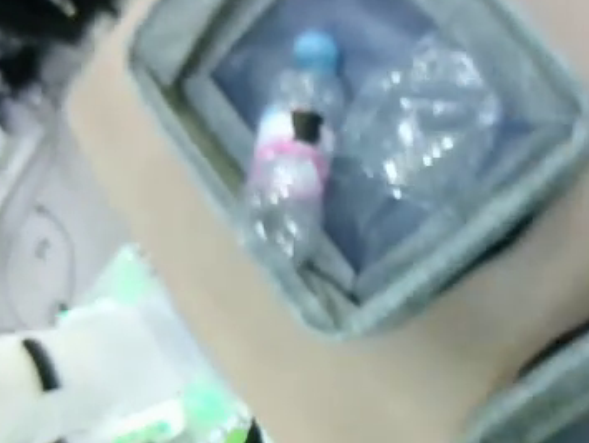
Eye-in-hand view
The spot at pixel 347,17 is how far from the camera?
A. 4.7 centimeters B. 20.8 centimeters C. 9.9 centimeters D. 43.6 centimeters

D. 43.6 centimeters

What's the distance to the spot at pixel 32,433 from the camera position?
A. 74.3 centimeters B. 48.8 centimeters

B. 48.8 centimeters

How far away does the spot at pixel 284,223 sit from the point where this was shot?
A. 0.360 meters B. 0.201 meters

A. 0.360 meters

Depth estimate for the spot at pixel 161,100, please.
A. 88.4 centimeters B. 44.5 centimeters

B. 44.5 centimeters

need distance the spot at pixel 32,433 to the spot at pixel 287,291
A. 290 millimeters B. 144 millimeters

A. 290 millimeters

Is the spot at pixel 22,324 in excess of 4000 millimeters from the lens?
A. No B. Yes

A. No

